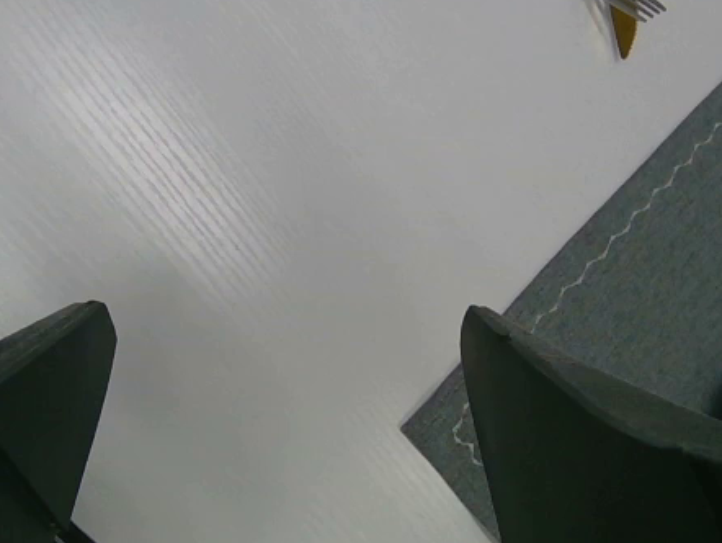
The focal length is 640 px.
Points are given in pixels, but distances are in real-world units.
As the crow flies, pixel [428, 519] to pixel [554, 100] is 9 in.
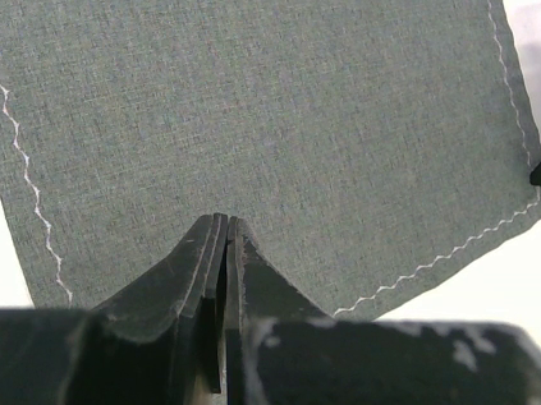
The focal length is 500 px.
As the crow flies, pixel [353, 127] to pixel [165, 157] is 6 in.
